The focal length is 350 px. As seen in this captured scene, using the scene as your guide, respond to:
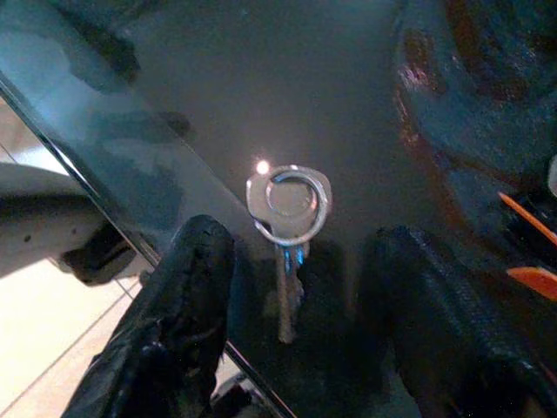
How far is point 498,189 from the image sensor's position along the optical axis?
0.118m

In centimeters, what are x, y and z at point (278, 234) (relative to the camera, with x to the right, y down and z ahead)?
(0.0, 0.8, 10.0)

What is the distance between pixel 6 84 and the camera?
14.5cm

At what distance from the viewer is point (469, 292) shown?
65 millimetres

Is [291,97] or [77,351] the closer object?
[291,97]

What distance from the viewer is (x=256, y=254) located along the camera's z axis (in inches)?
4.50

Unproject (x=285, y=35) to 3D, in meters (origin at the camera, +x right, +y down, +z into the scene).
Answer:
(0.003, -0.068, 0.140)

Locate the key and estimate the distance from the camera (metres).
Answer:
(287,217), 0.101 metres

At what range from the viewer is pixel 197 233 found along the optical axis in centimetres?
8.9

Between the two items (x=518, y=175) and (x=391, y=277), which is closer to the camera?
(x=391, y=277)

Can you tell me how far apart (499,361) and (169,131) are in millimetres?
121

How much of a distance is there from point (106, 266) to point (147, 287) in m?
0.304

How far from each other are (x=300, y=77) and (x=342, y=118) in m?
0.024

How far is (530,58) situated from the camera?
0.424ft

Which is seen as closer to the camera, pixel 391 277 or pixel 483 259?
pixel 391 277

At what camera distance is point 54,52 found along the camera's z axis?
0.148 meters

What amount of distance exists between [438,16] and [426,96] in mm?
35

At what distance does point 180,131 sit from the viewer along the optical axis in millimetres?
132
